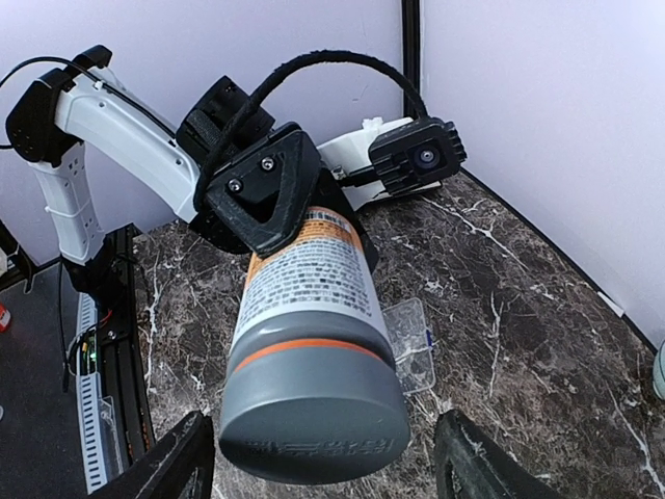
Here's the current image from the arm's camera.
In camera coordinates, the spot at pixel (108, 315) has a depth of 0.536 m.
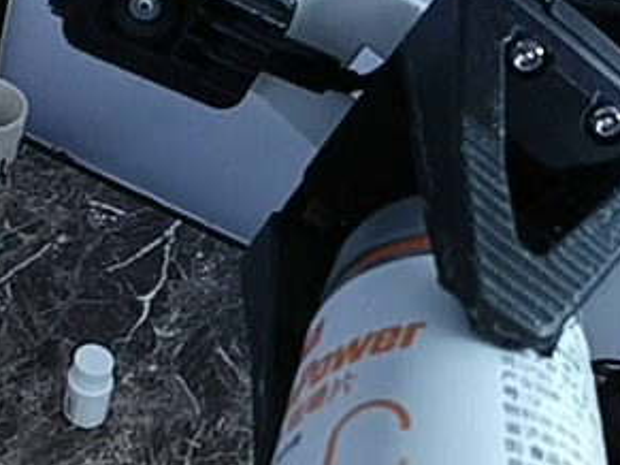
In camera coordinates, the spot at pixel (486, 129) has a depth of 0.117 m.
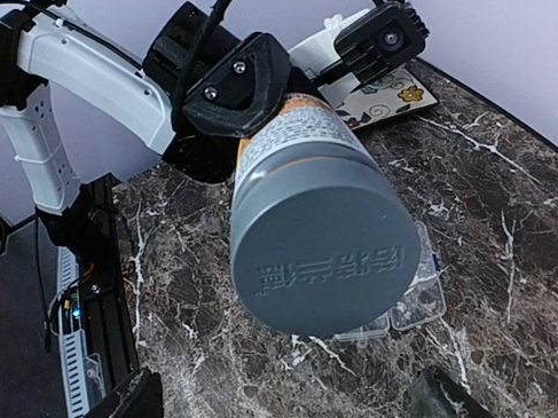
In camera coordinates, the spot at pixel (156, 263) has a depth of 0.583 m.
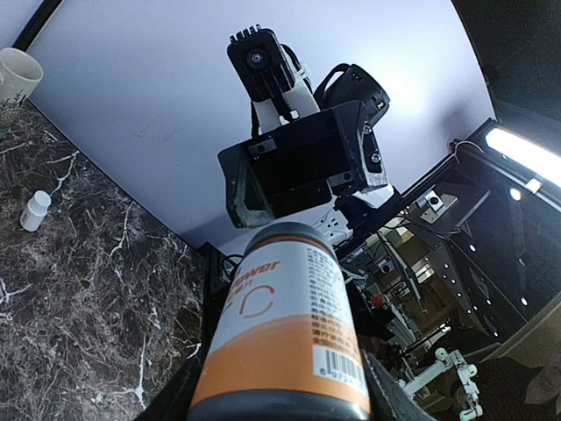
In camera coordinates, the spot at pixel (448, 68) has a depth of 0.653 m.
